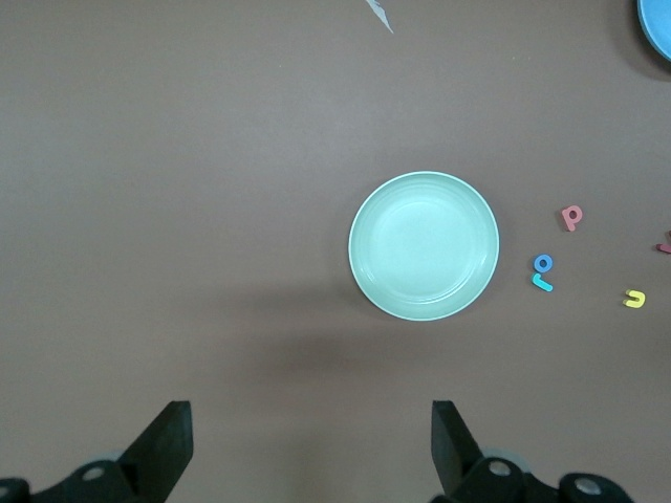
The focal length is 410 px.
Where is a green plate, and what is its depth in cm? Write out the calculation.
Position in the image: (425, 233)
Edges: (349, 246), (498, 246)
Apparent size = 498 − 349 = 149 px
Real size ≈ 19.6 cm
Depth = focal length × real size / apparent size = 410 × 19.6 / 149 = 53.9 cm
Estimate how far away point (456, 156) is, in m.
0.539
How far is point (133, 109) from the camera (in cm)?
52.7
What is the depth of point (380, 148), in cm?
53.7
